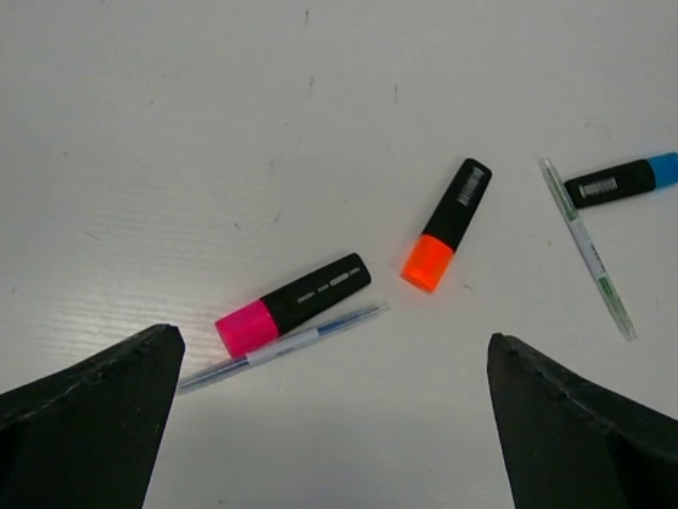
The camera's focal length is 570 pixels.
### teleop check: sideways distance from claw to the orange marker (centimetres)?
Right: 7 cm

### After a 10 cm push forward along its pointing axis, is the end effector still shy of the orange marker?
Yes

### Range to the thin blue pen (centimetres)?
37 cm

